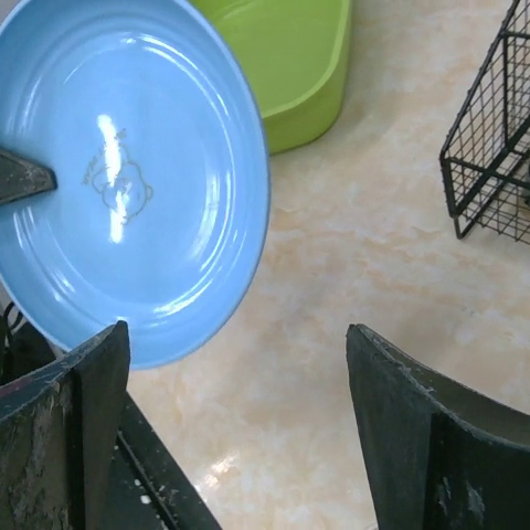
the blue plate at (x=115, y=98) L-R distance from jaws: 6.8cm to the left
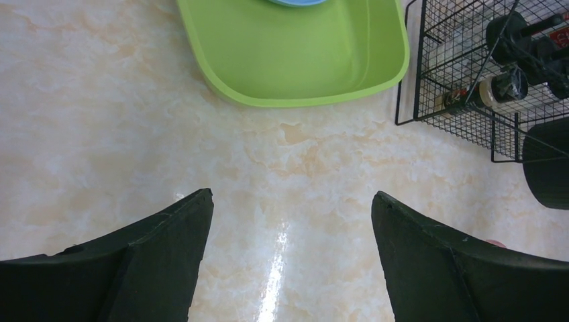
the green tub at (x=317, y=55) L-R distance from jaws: 3.9cm to the right
